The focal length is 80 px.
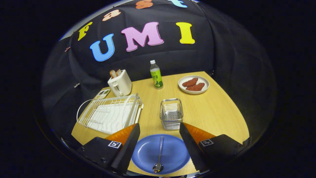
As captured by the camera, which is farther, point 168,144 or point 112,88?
point 112,88

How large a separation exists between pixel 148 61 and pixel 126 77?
273mm

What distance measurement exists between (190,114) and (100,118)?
53.4 centimetres

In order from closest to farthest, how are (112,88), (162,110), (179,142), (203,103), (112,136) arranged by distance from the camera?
(112,136)
(179,142)
(162,110)
(203,103)
(112,88)

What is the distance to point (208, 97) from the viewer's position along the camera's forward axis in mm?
382

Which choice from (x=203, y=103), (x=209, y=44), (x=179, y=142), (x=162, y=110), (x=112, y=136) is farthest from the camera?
(x=209, y=44)

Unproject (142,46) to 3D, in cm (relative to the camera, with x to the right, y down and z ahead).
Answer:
(-15.5, -47.0, 60.1)

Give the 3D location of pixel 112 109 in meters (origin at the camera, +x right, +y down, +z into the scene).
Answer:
(-0.308, 0.124, 0.453)

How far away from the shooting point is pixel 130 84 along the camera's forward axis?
64.0cm

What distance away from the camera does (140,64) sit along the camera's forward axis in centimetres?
71.5

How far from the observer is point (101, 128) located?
318 millimetres

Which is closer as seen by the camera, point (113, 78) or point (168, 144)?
point (168, 144)

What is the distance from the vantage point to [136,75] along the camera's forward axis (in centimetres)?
77.9

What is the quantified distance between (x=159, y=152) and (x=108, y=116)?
381 mm

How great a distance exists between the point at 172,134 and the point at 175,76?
1.746ft

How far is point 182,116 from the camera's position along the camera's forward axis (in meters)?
0.242

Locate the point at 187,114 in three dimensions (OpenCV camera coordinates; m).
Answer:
(0.116, 0.112, 0.328)

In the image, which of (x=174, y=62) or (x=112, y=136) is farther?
(x=174, y=62)

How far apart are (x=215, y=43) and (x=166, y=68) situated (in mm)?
658

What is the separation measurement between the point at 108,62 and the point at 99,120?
0.641 metres

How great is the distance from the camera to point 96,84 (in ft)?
2.675

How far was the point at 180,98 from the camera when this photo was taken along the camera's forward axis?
425mm

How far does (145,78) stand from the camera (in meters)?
0.806
